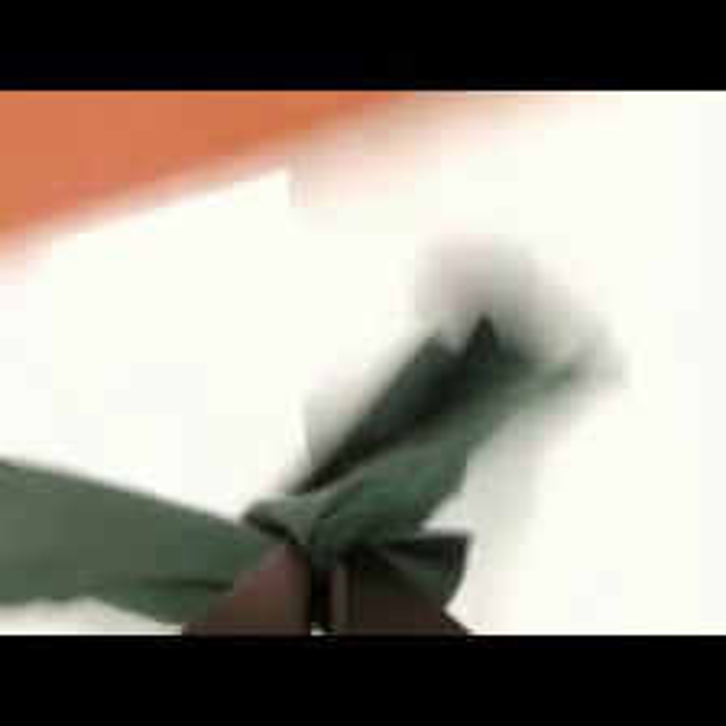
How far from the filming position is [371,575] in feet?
0.534

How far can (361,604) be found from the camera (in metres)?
0.148

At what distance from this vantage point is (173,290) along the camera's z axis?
20.86 inches

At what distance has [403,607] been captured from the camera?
0.143 meters

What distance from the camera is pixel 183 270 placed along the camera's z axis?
53.1cm

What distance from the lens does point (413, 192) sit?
1.648ft

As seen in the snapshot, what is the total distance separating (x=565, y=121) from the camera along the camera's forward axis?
0.485 m
